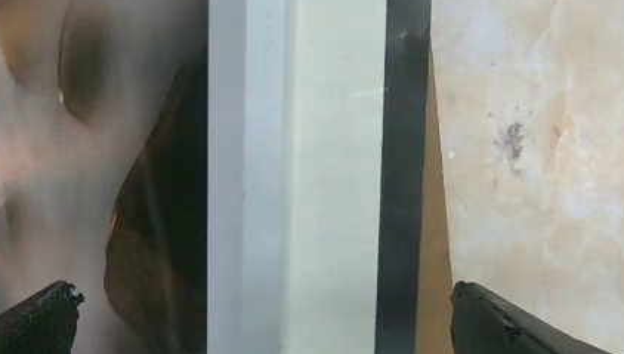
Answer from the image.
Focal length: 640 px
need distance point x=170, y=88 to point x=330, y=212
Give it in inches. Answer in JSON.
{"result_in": 2.6}
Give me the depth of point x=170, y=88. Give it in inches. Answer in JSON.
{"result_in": 8.1}
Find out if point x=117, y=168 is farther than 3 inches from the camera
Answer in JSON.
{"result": true}
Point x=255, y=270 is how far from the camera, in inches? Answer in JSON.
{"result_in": 8.3}
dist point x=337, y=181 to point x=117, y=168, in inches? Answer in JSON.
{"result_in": 2.9}
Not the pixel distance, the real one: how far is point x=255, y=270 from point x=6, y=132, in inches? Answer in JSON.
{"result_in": 3.8}
